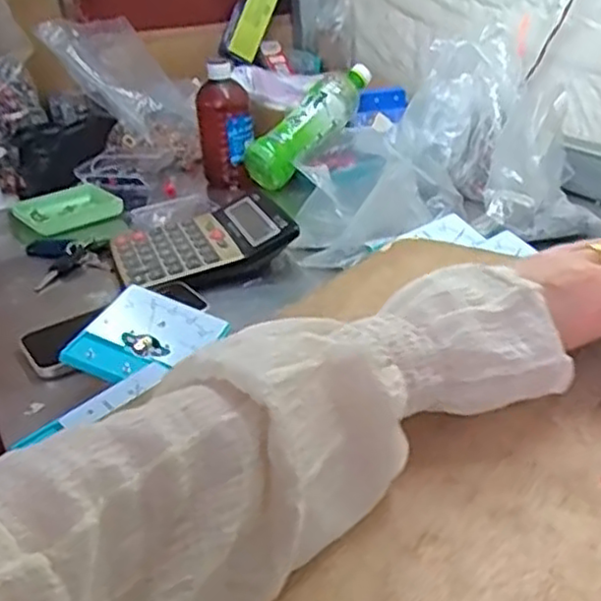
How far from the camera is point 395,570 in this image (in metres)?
0.33

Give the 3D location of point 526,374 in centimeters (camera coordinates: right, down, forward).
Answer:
(12.3, 4.0, 38.2)

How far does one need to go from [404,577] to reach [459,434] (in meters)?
0.11

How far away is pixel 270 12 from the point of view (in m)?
1.25

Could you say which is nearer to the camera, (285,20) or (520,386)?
(520,386)

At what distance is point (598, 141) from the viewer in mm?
880

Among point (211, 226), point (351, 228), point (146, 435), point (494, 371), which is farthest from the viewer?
point (211, 226)

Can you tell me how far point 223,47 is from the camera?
127.5cm

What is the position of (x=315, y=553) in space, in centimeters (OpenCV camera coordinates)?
(0.7, 11.7, 32.7)

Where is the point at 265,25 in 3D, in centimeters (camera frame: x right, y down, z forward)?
(-6.1, -47.7, 125.2)

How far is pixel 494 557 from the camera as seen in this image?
328mm

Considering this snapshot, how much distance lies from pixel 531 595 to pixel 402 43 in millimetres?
1040

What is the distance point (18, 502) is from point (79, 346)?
33.1 cm

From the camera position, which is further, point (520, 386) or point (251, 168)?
point (251, 168)

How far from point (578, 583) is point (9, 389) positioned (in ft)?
1.48

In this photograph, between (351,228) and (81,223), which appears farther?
(81,223)

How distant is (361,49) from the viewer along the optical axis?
1.25m

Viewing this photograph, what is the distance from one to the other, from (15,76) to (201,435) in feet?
3.22

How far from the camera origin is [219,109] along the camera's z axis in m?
0.98

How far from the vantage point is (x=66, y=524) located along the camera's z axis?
236 millimetres

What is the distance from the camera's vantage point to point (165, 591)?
10.40 inches

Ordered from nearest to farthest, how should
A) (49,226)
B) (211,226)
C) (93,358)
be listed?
(93,358)
(211,226)
(49,226)

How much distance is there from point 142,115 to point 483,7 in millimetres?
515
